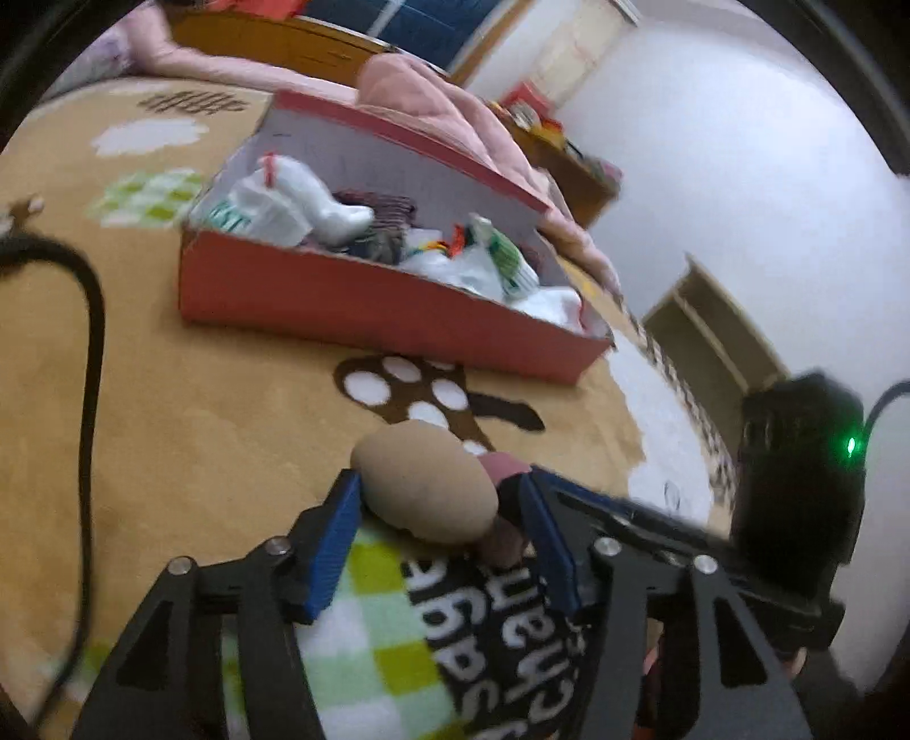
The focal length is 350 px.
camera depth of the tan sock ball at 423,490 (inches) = 4
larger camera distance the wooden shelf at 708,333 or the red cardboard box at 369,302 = wooden shelf
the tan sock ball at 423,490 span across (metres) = 0.04
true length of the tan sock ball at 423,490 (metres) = 0.06
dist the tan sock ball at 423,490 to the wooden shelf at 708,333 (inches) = 55
